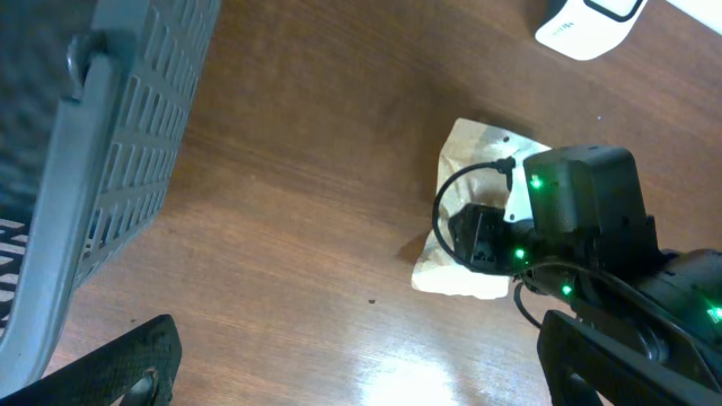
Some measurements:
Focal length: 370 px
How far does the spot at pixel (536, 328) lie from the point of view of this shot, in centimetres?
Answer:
The depth is 50.5 centimetres.
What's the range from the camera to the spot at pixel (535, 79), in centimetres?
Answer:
About 47.2 centimetres.
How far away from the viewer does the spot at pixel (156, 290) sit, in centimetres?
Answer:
Close to 40.2 centimetres.
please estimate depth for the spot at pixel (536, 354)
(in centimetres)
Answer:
Approximately 50.8 centimetres.
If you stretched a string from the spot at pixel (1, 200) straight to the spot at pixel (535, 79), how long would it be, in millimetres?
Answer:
Somewhere around 609 millimetres.
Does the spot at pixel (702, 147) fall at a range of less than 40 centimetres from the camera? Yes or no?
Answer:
No.
